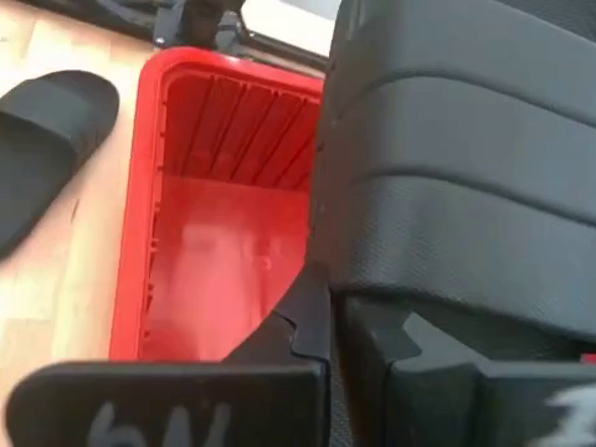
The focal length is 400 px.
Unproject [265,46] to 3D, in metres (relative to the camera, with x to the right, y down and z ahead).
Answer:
(-0.054, -0.291, 0.660)

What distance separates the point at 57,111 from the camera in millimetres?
434

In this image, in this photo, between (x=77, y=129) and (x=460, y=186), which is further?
(x=77, y=129)

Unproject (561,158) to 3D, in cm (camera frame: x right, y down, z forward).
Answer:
(7.7, -1.9, 12.0)

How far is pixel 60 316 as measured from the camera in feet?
1.366

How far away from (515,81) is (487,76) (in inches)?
0.42

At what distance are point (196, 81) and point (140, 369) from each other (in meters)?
0.372

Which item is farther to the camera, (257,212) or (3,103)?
(257,212)

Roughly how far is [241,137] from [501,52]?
1.160 feet

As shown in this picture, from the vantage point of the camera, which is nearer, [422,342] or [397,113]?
[422,342]

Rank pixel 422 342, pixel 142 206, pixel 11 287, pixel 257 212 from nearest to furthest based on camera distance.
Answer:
1. pixel 422 342
2. pixel 142 206
3. pixel 11 287
4. pixel 257 212

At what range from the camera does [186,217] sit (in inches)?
20.11

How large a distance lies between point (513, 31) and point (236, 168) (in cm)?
41.2

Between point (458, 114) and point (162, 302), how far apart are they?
0.424m

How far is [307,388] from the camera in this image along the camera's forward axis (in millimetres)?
35

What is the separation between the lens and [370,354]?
69mm

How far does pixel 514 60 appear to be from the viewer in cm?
12.5

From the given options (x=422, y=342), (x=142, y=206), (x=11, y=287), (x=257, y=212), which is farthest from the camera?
(x=257, y=212)

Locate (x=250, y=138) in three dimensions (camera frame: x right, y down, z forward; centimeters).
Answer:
(-5.4, -9.6, 45.6)

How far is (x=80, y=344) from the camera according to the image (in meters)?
0.415

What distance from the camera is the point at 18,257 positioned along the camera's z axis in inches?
16.46

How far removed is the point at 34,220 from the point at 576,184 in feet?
1.530

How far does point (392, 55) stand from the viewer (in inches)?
4.50
